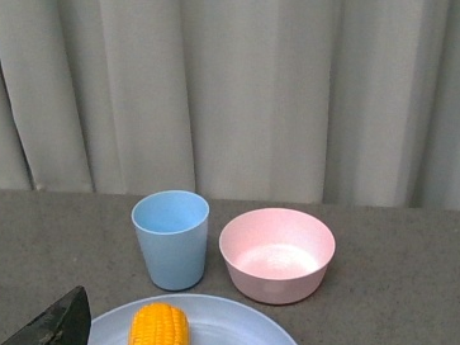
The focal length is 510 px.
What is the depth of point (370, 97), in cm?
60.4
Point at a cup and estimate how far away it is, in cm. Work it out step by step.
Pixel: (170, 218)
Edge pixels: (138, 240), (205, 240)
Size in pixels = 205 − 138 = 67 px
Real size ≈ 6.5 cm
Distance = focal length × real size ÷ size in pixels = 510 × 6.5 ÷ 67 = 49.5 cm
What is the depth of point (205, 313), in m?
0.470
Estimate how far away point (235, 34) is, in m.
0.567
